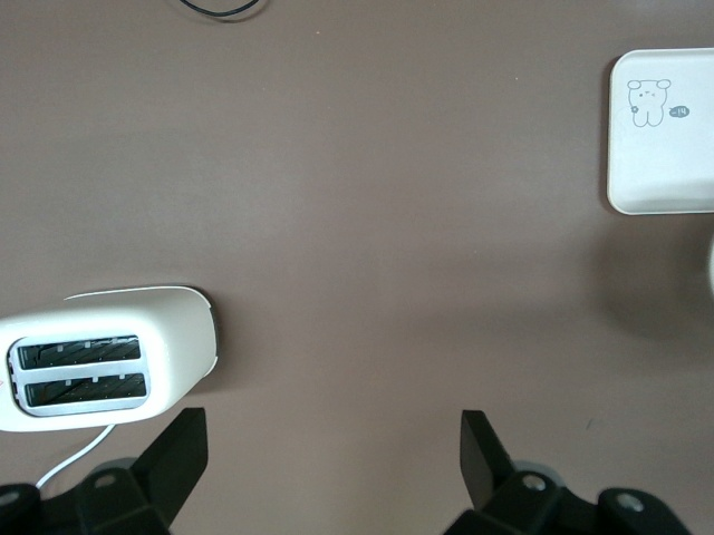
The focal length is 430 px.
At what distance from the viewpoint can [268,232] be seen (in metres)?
0.603

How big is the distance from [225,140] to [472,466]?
55.6 cm

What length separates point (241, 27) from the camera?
57.4 centimetres

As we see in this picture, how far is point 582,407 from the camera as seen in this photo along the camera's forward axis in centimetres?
64.1

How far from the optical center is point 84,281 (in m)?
0.604

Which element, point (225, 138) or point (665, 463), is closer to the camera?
point (225, 138)

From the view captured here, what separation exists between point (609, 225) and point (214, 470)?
2.222ft

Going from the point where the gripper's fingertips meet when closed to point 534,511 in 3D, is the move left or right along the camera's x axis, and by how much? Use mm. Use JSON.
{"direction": "right", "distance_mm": 49}

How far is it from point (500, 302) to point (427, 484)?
294 mm

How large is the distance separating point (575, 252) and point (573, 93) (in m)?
0.221

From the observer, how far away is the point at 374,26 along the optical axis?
57.8 centimetres

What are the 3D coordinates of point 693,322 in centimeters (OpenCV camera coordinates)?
(49.0, 7.4, 63.1)

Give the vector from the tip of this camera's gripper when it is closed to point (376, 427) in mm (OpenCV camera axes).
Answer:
(34, 167, 472)

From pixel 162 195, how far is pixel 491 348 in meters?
0.513

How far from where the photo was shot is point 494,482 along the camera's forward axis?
114 mm

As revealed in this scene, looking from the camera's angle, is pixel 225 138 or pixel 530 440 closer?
pixel 225 138

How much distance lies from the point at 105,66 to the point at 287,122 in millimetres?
253

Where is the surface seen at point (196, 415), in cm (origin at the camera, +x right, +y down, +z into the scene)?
(-5.5, 4.8, 14.6)

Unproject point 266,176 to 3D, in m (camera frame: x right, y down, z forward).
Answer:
(-0.130, -0.132, 0.595)

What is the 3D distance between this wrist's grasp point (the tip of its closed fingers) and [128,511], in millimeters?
83

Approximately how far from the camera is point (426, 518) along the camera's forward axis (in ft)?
2.143

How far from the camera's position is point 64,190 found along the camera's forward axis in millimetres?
590

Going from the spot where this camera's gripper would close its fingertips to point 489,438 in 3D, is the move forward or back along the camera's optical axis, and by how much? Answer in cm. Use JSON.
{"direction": "back", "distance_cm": 3.9}

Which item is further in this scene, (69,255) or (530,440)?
(530,440)

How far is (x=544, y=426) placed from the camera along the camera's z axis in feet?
2.108
